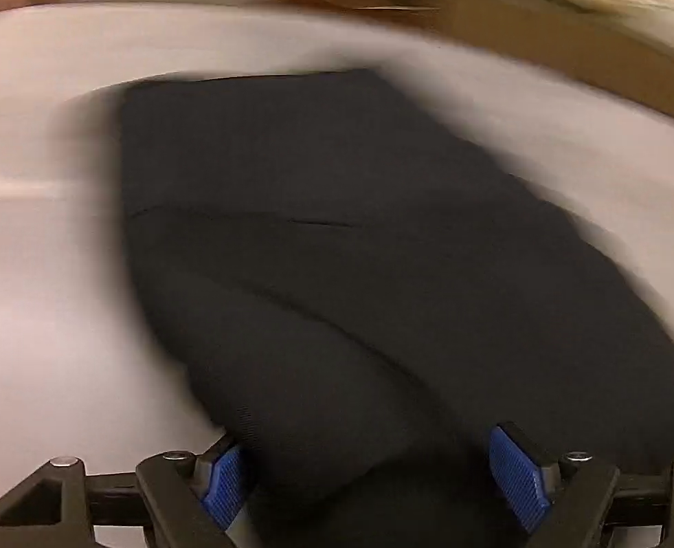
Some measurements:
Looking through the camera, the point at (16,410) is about 17 centimeters away.
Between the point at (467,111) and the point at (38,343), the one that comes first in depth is the point at (38,343).
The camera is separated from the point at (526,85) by 47 centimeters.
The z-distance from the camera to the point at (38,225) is 24 centimeters.
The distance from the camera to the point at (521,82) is 48 centimeters.
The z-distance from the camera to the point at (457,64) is 47 centimeters.
